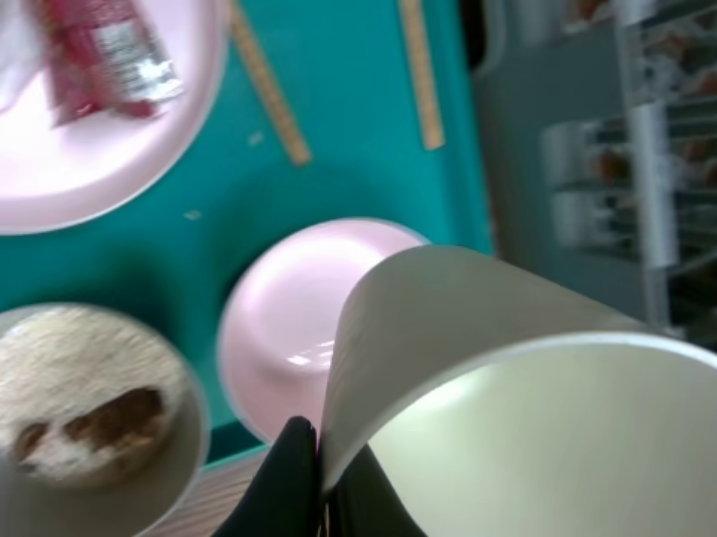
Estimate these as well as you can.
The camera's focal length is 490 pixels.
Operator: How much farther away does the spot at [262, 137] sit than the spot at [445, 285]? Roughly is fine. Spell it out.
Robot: Thirteen centimetres
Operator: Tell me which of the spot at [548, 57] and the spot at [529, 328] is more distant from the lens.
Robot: The spot at [548, 57]
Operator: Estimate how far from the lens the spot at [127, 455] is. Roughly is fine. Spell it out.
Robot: Twenty-three centimetres
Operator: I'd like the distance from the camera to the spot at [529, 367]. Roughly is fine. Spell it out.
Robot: Thirteen centimetres
